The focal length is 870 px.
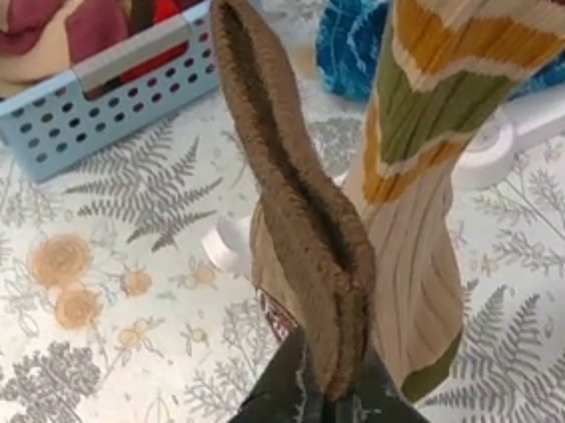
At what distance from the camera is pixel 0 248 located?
58.3 centimetres

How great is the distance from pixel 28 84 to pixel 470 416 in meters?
0.362

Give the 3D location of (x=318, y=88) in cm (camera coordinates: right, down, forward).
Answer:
(2.7, -8.9, 63.4)

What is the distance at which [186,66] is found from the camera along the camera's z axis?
612mm

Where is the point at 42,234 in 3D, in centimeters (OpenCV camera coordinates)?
(-15.9, 1.6, 58.7)

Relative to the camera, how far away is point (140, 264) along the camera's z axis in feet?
1.843

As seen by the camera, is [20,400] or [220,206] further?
[220,206]

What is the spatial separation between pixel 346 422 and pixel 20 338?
47.5cm

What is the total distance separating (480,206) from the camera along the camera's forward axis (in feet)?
1.825

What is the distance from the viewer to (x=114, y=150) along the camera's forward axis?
623 millimetres

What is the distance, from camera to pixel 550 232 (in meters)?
0.537

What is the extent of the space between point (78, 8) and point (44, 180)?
0.120m

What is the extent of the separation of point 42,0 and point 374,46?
23.0 cm

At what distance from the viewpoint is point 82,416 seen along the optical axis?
19.84 inches

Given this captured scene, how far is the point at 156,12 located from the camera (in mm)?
605

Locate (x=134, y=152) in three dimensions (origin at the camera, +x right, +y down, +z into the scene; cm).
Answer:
(-10.3, -4.1, 61.9)

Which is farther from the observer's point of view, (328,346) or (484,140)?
(484,140)

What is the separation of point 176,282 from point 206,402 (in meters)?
0.087

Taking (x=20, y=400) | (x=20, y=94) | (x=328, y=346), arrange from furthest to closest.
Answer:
(x=20, y=94) → (x=20, y=400) → (x=328, y=346)

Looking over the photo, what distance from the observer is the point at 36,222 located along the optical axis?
0.594 meters

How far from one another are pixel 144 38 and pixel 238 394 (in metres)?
0.235

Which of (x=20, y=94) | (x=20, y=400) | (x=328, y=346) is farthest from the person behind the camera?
(x=20, y=94)
